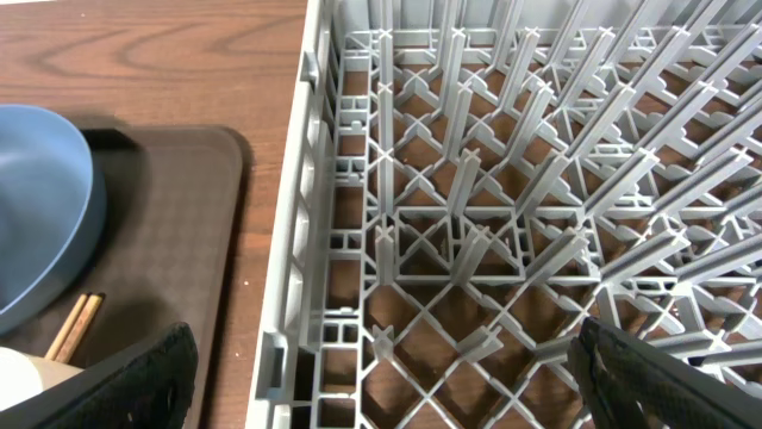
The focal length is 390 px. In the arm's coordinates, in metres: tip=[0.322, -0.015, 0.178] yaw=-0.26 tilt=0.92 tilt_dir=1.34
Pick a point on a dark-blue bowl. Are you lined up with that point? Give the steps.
Dark-blue bowl: at (51, 179)
Where the gripper would land, going straight down: (389, 396)
Error right in the picture ≈ -0.292 m
Error up in the picture ≈ 0.167 m
Picture right, in the arm's axes = (cos(yaw), sin(yaw)) = (cos(-0.26), sin(-0.26)) = (0.966, -0.257)
Picture up, in the arm's axes = (-sin(yaw), cos(yaw)) = (0.257, 0.966)
Move = error right × picture right + error up × picture up = -0.292 × (0.966, -0.257) + 0.167 × (0.257, 0.966) = (-0.239, 0.236) m
Target = tip + move = (0.322, -0.015) + (-0.239, 0.236) = (0.083, 0.221) m
Distance to move = √((-0.239)² + 0.236²) = 0.336 m
Lined up (within 0.02 m)? 0.336 ≥ 0.02, so no
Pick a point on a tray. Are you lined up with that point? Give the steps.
Tray: at (170, 167)
Where the gripper would land, going straight down: (389, 396)
Error right in the picture ≈ -0.193 m
Error up in the picture ≈ 0.181 m
Picture right, in the arm's axes = (cos(yaw), sin(yaw)) = (cos(-0.26), sin(-0.26)) = (0.966, -0.257)
Picture up, in the arm's axes = (-sin(yaw), cos(yaw)) = (0.257, 0.966)
Move = error right × picture right + error up × picture up = -0.193 × (0.966, -0.257) + 0.181 × (0.257, 0.966) = (-0.140, 0.224) m
Target = tip + move = (0.322, -0.015) + (-0.140, 0.224) = (0.182, 0.209) m
Distance to move = √((-0.140)² + 0.224²) = 0.264 m
Lined up (within 0.02 m)? 0.264 ≥ 0.02, so no
